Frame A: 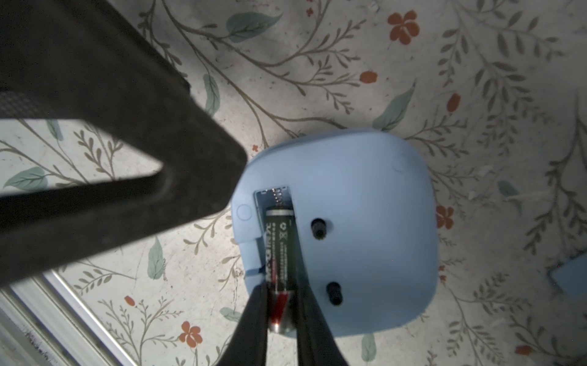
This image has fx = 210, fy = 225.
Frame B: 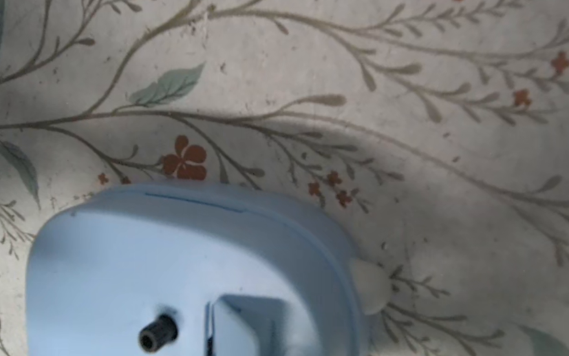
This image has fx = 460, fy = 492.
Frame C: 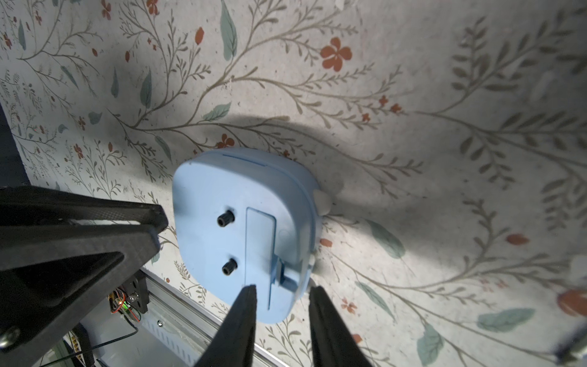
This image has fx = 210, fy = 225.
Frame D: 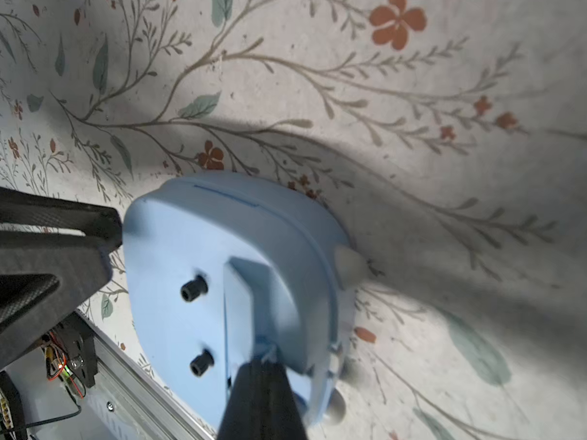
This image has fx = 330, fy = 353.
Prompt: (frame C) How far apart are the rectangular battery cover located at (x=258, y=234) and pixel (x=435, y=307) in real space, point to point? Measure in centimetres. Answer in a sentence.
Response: The distance is about 10.7 cm.

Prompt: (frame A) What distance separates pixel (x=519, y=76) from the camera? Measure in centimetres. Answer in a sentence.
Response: I'd estimate 11.3 cm.

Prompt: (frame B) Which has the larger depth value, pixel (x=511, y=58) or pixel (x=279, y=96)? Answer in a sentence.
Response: Pixel (x=279, y=96) lies farther out.

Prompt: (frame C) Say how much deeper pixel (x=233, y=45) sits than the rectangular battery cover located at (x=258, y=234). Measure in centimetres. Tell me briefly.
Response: Close to 2.1 cm.

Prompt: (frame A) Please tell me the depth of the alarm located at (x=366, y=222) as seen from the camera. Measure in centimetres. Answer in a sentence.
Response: The camera is 8.6 cm from the alarm located at (x=366, y=222).

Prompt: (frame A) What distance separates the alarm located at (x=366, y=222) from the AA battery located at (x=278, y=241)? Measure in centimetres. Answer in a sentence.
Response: The distance is about 3.8 cm.

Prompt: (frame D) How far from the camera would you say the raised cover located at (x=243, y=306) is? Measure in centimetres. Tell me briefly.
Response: 10.0 cm from the camera.

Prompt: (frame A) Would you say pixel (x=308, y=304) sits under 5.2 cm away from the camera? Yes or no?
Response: no

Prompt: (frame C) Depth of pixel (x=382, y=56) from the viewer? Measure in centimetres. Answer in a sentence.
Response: It's about 9.4 cm away.

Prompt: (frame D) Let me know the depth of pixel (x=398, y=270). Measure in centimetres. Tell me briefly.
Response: 11.7 cm or so.

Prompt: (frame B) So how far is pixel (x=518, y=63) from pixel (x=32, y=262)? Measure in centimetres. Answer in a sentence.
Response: I get 13.0 cm.

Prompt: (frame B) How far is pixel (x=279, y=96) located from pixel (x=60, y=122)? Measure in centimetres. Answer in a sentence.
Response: I get 8.4 cm.

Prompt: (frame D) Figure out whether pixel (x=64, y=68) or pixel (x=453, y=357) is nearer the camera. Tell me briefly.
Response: Pixel (x=453, y=357), I think.

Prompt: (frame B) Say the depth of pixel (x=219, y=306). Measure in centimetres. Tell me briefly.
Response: About 10.1 cm.

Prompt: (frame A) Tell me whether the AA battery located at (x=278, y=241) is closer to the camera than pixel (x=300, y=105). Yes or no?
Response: yes

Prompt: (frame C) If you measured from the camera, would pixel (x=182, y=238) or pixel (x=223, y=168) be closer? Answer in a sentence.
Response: Pixel (x=223, y=168) sits closer.

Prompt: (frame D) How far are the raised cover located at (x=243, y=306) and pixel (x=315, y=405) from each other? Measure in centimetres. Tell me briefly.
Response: Estimated: 4.3 cm.

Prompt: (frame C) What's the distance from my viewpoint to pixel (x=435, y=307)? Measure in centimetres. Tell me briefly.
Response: Looks like 11.6 cm.

